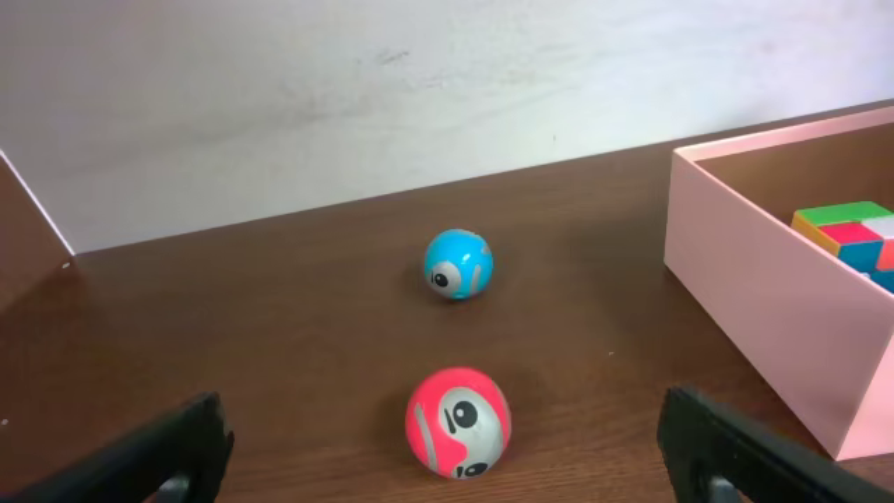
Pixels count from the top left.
Prompt: Taking the top-left corner as the origin, which would have the minimum y pixel coordinate, the cube near x=852, y=234 or the red-and-grey ball near x=458, y=422?
Response: the cube

Prompt: A scanner reads this picture one horizontal line at a time, beginning with the top line. Which of the red-and-grey ball near x=458, y=422 or the cube near x=852, y=234 does it reach first?
Response: the cube

Prompt: When rendering a z-buffer whose values increase with distance from the camera, which has the larger value, the blue ball near x=458, y=263 or the red-and-grey ball near x=458, y=422?
Response: the blue ball

Prompt: Suppose the image is mirrored so that its left and right trade places. Is the container near x=768, y=322 then on the right or left side?
Response: left

Prompt: Would the cube near x=852, y=234 have to move leftward in the picture to reach its centre?
Response: yes

